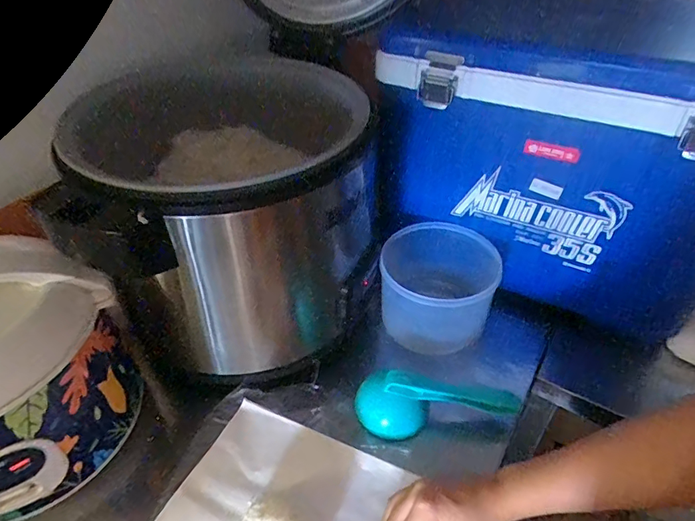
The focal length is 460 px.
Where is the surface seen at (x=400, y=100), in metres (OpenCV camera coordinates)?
(0.070, -0.211, 0.605)

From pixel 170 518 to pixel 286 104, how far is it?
557 millimetres

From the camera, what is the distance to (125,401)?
0.53 m

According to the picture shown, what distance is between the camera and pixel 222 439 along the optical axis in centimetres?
56.2

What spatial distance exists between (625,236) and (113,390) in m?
0.64

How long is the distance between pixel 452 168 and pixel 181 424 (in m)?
0.49

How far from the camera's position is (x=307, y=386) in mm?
612

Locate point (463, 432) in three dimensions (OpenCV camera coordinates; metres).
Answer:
(0.154, 0.229, 0.611)

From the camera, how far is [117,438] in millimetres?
523

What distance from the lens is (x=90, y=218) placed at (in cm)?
46.9

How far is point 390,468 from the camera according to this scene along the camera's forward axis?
53.0 cm

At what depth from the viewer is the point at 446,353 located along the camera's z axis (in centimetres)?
65.2

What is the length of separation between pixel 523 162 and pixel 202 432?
0.53 m

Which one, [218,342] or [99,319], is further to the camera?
[218,342]

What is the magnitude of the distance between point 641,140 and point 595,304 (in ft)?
0.82

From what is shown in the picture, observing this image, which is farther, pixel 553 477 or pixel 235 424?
pixel 235 424

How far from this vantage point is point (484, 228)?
661mm

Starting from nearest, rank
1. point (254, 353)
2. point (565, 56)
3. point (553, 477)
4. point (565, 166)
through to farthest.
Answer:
point (553, 477) < point (565, 56) < point (565, 166) < point (254, 353)

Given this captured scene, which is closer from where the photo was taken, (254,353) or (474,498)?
(474,498)

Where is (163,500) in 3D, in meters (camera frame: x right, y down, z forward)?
(-0.215, 0.279, 0.535)

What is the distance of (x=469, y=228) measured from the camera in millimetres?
671

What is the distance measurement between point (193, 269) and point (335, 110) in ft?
0.95

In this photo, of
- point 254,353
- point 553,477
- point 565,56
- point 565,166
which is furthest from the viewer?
point 254,353
